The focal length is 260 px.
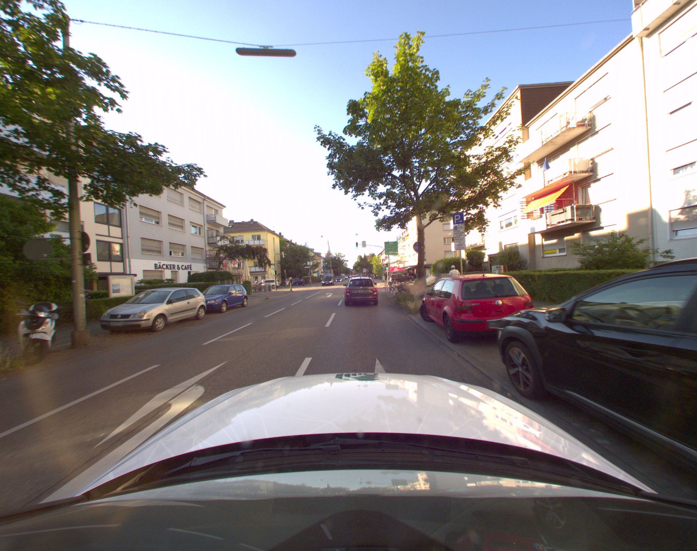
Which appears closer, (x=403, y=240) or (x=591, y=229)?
(x=591, y=229)

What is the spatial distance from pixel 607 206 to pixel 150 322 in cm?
2265

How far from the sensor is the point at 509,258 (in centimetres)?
2112

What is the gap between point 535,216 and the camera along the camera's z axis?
713 inches

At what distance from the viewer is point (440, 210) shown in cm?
1152

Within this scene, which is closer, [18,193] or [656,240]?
[18,193]

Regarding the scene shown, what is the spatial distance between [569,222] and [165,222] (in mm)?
33132

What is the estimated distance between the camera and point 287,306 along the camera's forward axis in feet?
48.2

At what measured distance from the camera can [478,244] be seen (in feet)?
91.0

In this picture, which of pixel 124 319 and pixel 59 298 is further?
pixel 59 298

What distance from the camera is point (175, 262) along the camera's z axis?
26971 mm

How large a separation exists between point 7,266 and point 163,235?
19.4m

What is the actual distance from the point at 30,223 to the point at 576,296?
53.1 feet

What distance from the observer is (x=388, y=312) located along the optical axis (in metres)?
10.6

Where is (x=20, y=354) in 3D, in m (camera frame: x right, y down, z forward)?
(-7.19, 1.71, 5.63)

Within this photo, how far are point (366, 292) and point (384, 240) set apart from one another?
25.9 feet

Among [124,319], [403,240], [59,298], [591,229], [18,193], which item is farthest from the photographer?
[403,240]

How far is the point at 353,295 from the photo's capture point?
12445 millimetres

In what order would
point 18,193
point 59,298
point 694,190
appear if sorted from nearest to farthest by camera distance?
point 18,193, point 59,298, point 694,190

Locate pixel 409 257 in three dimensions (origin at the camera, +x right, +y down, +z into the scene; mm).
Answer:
(14856, -4209, 69279)

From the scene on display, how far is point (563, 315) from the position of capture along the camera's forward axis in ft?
8.46

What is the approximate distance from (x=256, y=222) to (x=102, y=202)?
181 ft

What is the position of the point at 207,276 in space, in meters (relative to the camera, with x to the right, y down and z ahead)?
(-13.54, 0.28, 24.27)
